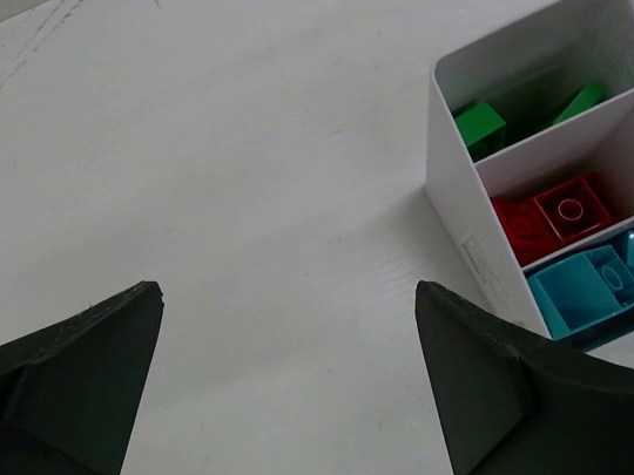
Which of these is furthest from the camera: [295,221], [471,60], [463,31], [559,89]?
[463,31]

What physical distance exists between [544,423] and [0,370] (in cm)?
8.9

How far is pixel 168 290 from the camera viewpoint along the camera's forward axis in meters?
0.340

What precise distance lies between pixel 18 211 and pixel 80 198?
0.059 meters

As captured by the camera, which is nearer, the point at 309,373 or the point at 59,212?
the point at 309,373

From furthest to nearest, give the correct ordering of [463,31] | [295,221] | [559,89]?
[463,31], [295,221], [559,89]

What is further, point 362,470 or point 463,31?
point 463,31

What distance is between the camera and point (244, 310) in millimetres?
327

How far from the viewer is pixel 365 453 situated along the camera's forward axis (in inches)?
11.26

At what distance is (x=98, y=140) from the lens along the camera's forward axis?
1.290 ft

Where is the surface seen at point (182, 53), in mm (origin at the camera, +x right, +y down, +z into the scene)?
(-121, -166, 409)

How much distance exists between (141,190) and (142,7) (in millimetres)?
194

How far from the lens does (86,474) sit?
9.7cm

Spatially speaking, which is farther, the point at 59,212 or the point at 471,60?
the point at 59,212

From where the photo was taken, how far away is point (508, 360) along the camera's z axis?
8.3 cm

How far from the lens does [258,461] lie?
29.3 centimetres

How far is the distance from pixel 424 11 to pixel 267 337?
294 mm

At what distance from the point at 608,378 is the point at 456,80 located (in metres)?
0.191

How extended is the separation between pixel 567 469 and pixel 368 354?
9.56 inches

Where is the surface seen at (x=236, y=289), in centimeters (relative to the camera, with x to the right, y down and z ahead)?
(-5.9, 3.8, 33.2)

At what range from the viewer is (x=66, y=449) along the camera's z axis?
8.9 cm

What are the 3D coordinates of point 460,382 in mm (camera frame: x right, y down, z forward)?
(33, 34, 107)

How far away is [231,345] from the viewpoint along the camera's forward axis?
1.049 feet
